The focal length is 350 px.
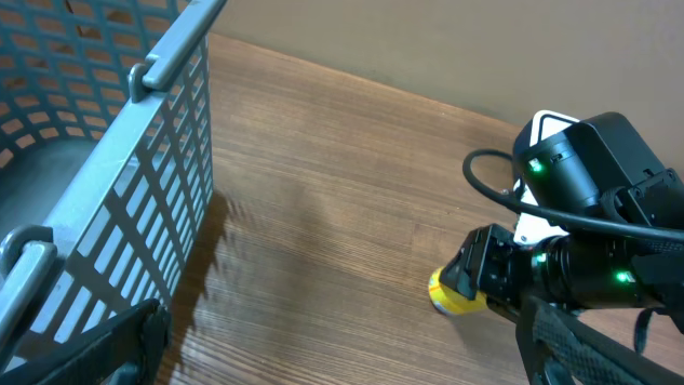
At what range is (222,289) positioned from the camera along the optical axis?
15.70 inches

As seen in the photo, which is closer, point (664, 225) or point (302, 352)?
point (664, 225)

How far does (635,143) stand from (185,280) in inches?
16.79

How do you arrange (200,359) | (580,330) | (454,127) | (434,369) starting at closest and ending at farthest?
(580,330) → (200,359) → (434,369) → (454,127)

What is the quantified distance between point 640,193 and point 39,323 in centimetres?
31.1

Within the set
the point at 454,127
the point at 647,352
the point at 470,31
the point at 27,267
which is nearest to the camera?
the point at 27,267

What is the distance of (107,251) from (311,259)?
0.266m

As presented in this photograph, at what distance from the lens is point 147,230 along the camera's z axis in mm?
240

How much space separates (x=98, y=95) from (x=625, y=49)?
71.1 centimetres

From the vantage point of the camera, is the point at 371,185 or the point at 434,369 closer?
the point at 434,369

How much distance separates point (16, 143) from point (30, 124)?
0.085 ft

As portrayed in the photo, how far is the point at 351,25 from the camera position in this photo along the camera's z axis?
1.975ft

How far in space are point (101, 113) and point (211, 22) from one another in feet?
0.872

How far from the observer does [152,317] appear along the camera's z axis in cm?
8.9

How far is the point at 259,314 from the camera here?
390 mm

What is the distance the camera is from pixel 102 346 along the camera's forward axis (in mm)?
71

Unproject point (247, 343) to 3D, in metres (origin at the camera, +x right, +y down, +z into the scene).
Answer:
(-0.100, 0.160, 0.371)

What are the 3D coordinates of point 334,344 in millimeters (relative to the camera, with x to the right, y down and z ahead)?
(-8, 167, 384)

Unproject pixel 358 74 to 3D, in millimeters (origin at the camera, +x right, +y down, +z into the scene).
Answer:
(31, -227, 672)

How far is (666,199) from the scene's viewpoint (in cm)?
20.5

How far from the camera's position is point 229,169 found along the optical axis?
49.5 centimetres

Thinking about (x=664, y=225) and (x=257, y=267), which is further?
(x=257, y=267)

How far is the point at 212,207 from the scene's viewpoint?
1.499 feet
